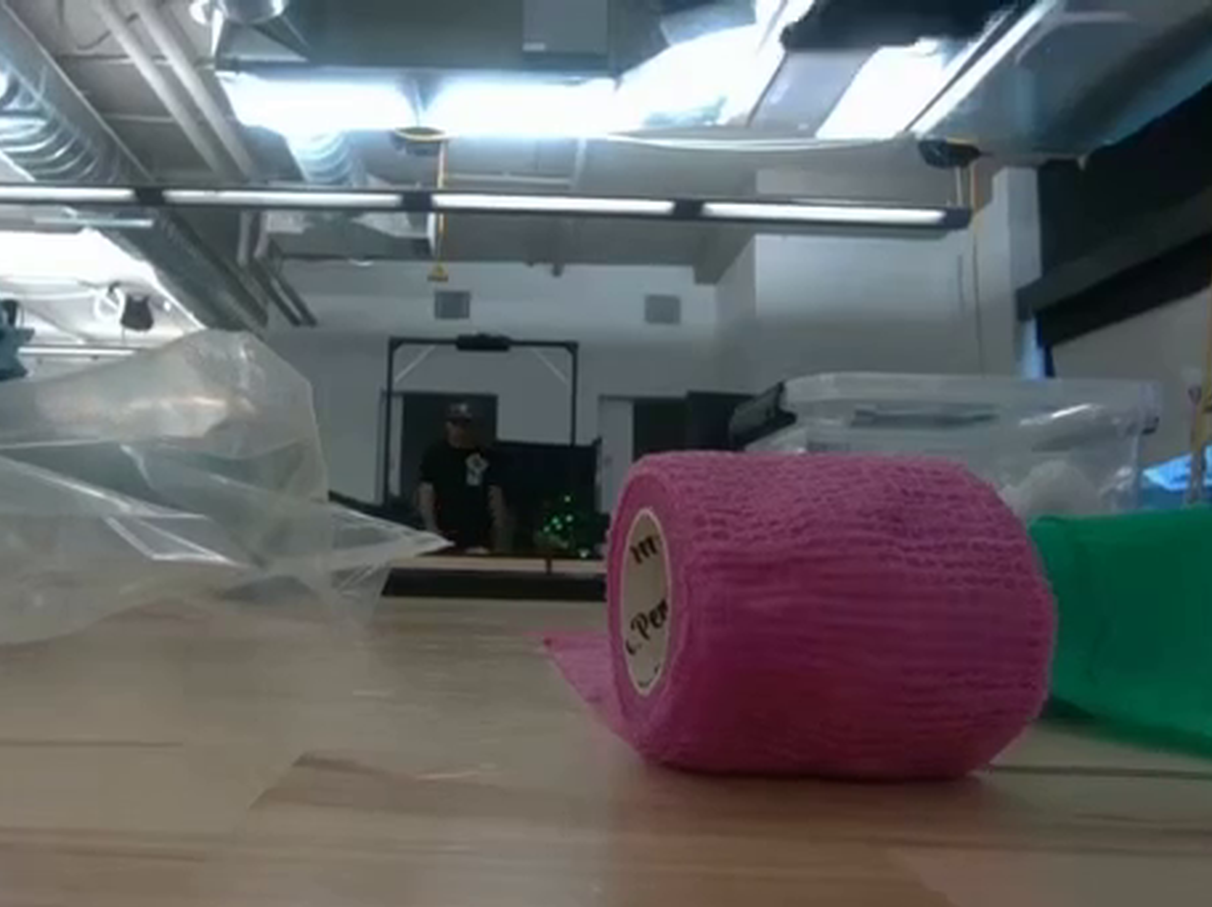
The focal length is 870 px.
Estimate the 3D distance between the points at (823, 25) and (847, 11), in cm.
1.2
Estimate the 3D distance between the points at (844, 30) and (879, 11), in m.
0.02
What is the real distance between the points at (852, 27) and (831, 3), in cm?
1.6
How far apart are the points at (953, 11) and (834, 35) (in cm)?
5.6
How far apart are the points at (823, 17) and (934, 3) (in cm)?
5.1
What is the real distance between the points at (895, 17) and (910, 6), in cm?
0.8
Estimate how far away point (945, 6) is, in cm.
41.2
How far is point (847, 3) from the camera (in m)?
0.44
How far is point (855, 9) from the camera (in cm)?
43.9
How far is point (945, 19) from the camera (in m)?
0.41
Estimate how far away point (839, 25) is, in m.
0.45
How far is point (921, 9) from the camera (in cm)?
42.7
